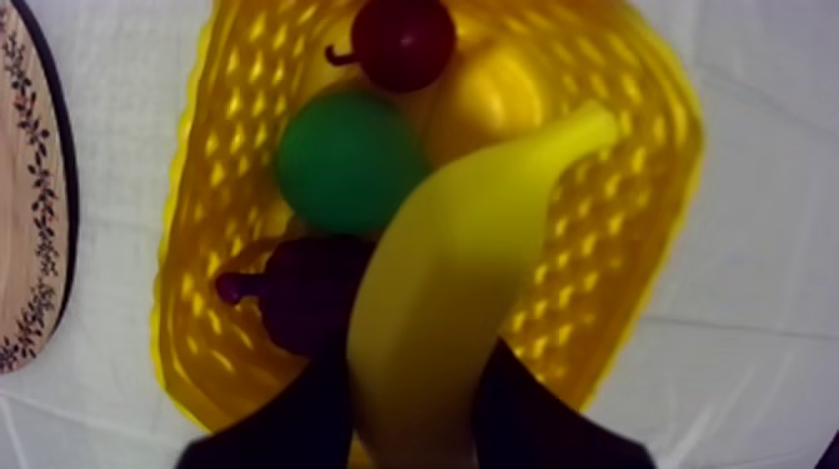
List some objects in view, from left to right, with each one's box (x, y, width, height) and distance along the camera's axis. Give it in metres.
wooden floral board: [0, 0, 79, 374], 0.212 m
yellow plastic basket: [152, 0, 551, 430], 0.230 m
green ball: [275, 91, 156, 143], 0.184 m
red toy cherry: [326, 0, 130, 92], 0.183 m

